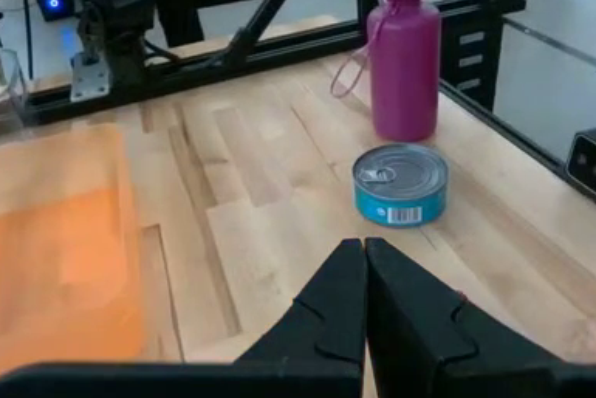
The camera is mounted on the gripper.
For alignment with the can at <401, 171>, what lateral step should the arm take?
Right: 63mm
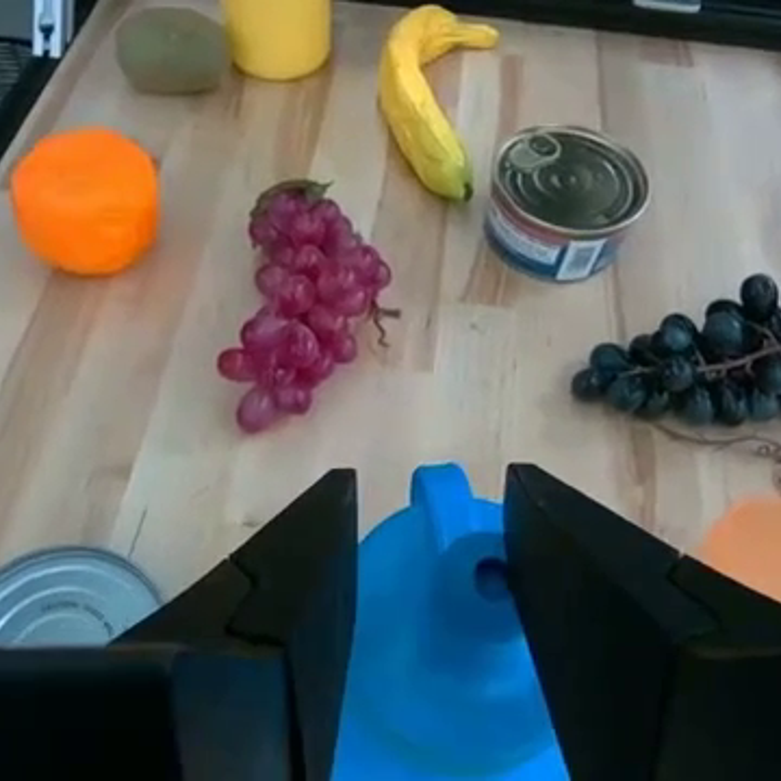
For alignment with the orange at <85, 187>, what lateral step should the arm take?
Left: 154mm
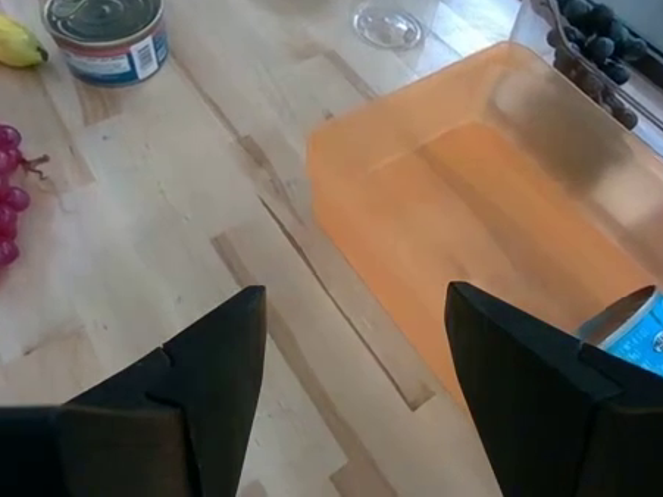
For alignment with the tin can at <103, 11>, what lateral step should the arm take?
Left: 171mm
